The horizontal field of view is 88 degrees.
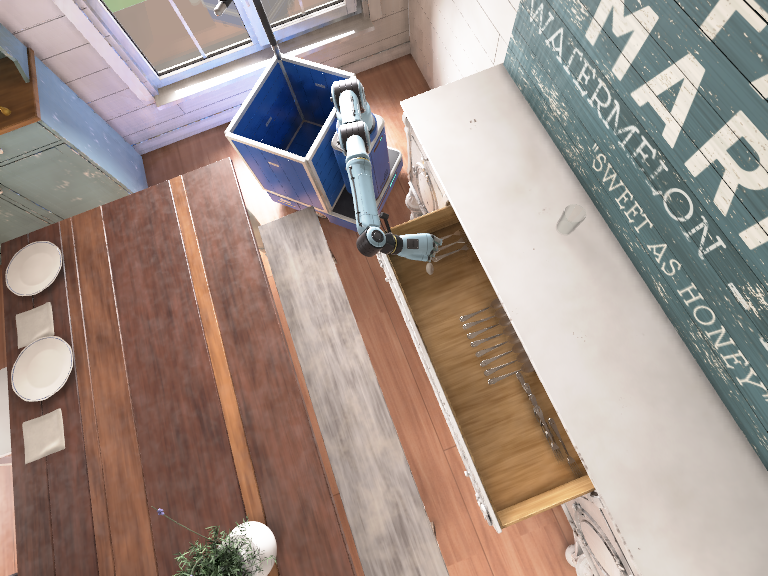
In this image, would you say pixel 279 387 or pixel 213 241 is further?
pixel 213 241

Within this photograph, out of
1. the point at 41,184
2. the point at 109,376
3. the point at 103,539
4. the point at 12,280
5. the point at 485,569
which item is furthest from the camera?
the point at 41,184

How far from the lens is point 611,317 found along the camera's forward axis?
4.123 ft

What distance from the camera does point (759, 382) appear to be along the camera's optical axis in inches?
39.90

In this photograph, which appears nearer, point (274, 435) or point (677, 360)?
point (677, 360)

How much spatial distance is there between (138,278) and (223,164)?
607 mm

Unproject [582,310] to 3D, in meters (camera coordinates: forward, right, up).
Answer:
(1.272, 0.629, -0.071)

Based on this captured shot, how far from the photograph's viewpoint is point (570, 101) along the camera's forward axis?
130.6 cm

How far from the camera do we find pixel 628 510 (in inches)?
42.97

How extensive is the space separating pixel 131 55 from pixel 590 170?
2.541m

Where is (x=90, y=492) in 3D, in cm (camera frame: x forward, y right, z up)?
(140.1, -102.5, -71.4)

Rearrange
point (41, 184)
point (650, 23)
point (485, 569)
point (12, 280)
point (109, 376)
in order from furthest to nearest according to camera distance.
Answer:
1. point (41, 184)
2. point (485, 569)
3. point (12, 280)
4. point (109, 376)
5. point (650, 23)

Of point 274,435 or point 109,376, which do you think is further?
point 109,376

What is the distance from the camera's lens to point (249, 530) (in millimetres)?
1211

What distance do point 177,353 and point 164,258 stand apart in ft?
1.364

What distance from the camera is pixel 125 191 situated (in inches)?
99.06

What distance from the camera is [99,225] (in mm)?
1750

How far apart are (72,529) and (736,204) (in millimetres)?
2166

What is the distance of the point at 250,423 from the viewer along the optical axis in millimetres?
1424

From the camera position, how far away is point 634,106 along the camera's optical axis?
3.520 feet

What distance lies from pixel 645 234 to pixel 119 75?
2793 millimetres

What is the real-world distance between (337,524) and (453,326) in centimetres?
77.3

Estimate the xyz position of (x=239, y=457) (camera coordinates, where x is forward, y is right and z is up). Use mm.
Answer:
(1391, -501, -588)
